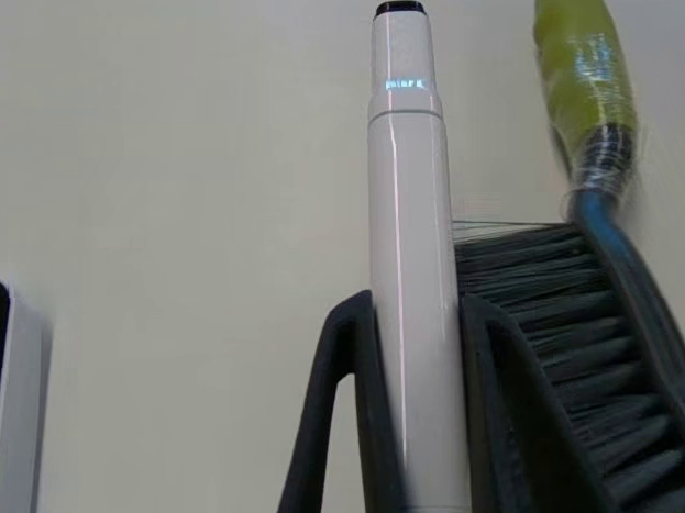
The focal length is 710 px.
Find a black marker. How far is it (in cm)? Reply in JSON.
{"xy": [409, 254], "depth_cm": 12.6}
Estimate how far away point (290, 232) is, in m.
0.26
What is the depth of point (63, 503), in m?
0.22
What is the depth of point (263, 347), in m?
0.24
